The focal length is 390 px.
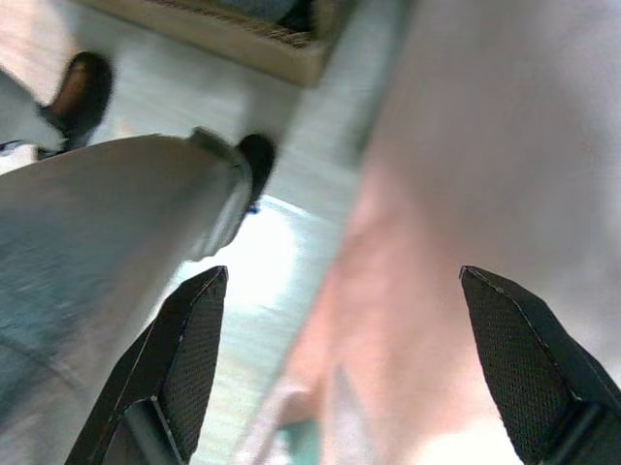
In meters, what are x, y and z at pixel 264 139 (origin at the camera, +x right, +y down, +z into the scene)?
(-0.071, -0.136, 0.600)

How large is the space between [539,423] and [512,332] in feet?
0.06

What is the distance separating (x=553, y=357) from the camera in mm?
73

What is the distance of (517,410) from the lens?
85 millimetres

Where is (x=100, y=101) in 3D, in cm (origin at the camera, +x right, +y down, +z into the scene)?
(-32.0, -19.3, 59.7)

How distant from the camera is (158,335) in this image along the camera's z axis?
3.08 inches

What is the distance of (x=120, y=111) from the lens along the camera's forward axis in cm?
62.3

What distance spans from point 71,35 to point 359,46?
44.0 cm

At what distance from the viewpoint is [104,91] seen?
1.982 ft

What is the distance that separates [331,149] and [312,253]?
0.567 ft

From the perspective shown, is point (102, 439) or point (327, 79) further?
point (327, 79)

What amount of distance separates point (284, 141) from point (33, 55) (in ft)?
1.38

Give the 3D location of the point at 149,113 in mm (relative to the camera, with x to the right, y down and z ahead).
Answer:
(-253, -180, 618)

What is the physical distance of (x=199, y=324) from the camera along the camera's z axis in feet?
0.29

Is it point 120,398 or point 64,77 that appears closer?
point 120,398

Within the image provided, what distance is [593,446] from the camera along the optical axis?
7.0 cm

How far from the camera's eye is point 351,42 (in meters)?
0.53

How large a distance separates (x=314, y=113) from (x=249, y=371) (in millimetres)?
469

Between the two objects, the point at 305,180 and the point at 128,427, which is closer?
the point at 128,427

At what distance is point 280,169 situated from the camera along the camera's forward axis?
0.61 metres

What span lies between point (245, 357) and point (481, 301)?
26.83 inches
